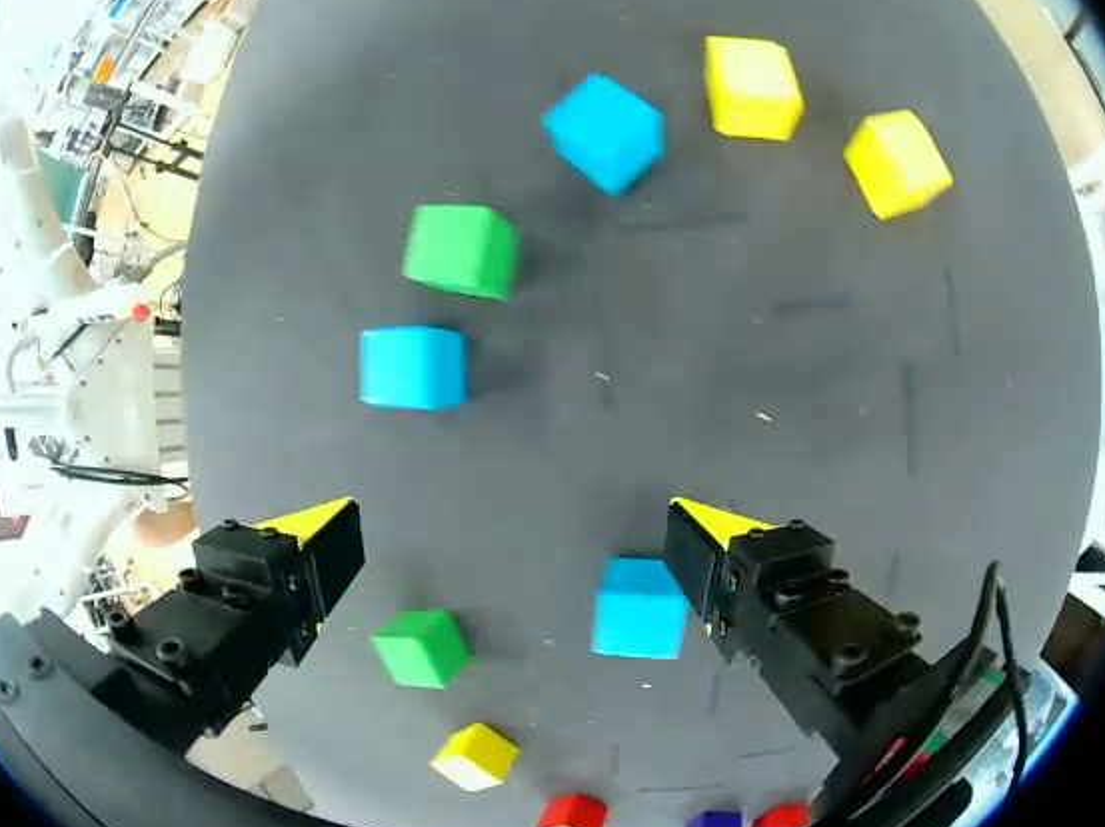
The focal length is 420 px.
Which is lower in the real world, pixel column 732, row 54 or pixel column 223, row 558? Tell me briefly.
Pixel column 732, row 54 is lower.
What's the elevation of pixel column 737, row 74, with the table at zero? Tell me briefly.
It's 1.1 inches up.
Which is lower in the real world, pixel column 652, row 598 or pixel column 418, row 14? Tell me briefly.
It's pixel column 418, row 14.
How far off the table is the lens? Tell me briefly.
It's 6.3 inches up.
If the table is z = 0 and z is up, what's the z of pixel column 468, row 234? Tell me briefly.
It's 1.2 inches up.
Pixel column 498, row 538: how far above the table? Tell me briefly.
Its height is 0.0 inches.
